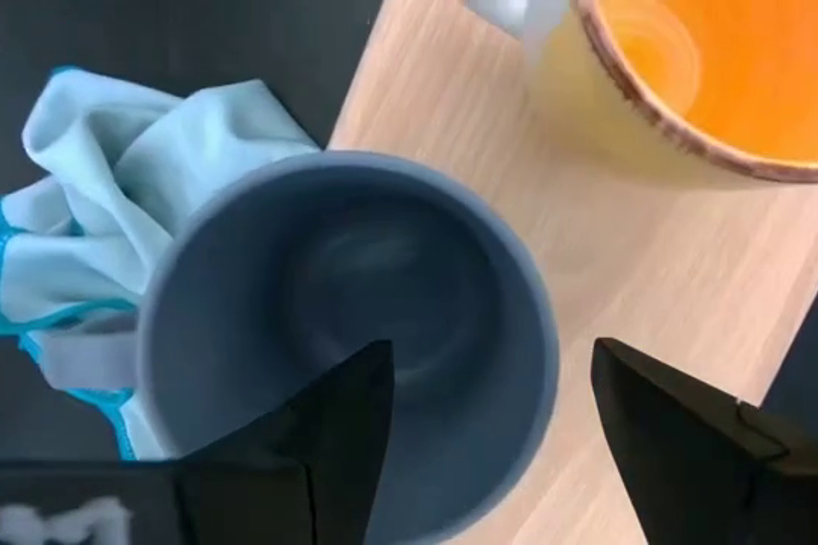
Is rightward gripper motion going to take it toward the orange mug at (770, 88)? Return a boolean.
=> true
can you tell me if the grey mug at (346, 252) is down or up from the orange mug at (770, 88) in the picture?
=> down
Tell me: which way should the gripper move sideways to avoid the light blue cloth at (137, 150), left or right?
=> right
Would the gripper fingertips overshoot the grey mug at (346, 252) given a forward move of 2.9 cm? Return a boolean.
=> false
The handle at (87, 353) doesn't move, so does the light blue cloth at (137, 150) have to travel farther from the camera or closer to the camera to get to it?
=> closer
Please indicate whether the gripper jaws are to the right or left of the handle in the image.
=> right
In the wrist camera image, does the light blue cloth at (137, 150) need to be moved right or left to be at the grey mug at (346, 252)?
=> right
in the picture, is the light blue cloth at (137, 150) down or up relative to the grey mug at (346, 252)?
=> up
